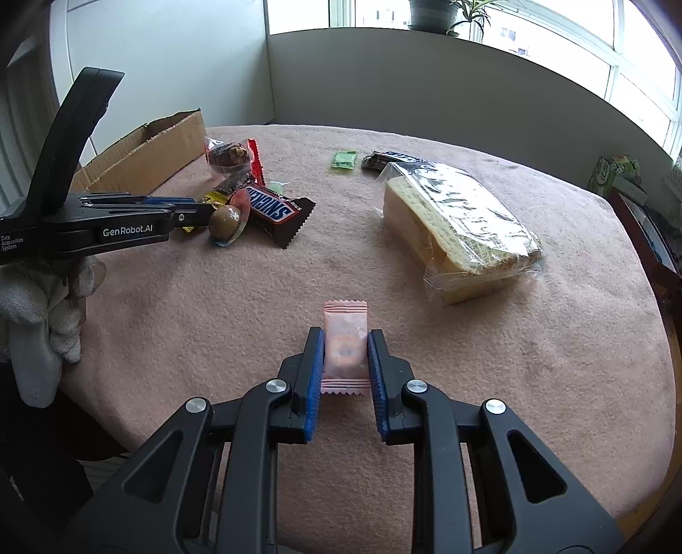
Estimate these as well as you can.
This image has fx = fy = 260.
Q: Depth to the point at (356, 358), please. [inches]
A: Approximately 4.5 in
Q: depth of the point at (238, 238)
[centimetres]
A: Approximately 18.9 cm
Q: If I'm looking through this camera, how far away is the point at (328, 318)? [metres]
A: Approximately 0.129 m
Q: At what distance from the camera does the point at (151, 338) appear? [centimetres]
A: Approximately 13.1 cm
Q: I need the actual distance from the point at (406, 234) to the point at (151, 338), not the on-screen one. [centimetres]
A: Approximately 18.2 cm
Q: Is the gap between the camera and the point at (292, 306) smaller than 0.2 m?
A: Yes
